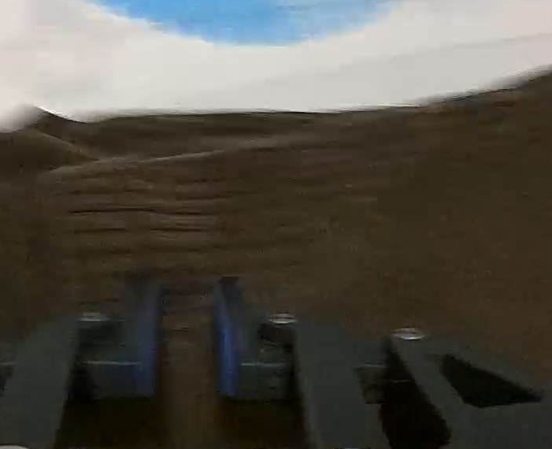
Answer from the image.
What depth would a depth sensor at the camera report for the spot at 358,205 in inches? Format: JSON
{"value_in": 8.0}
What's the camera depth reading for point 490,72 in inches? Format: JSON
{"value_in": 12.5}
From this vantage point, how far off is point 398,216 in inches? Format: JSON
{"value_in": 8.1}
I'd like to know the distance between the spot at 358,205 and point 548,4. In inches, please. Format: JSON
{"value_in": 10.9}
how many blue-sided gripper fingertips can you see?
there are two of them.
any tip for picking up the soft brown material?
pinch a raised fold gently
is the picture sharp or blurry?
it's pretty blurry, like the camera was moving.
